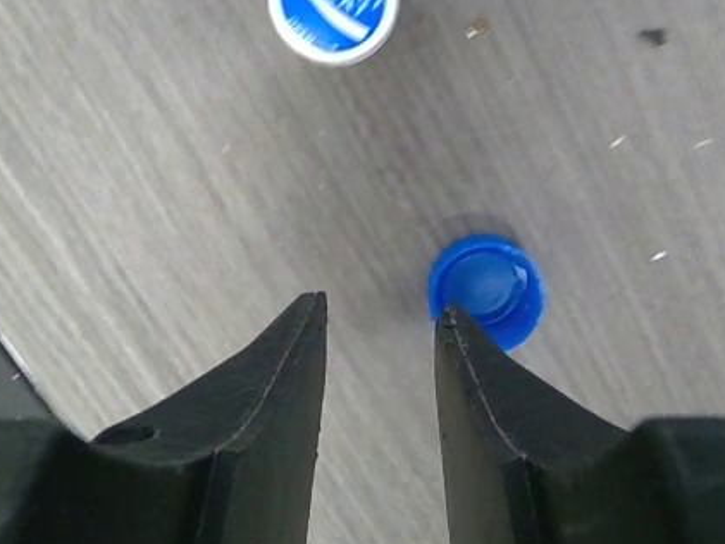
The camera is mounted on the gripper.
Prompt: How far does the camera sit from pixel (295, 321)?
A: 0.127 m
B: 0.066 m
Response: A: 0.127 m

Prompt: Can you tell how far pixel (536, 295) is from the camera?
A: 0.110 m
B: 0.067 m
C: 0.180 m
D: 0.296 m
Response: C: 0.180 m

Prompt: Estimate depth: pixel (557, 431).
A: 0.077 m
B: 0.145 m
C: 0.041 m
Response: A: 0.077 m

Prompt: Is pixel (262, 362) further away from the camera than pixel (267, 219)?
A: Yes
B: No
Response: B: No

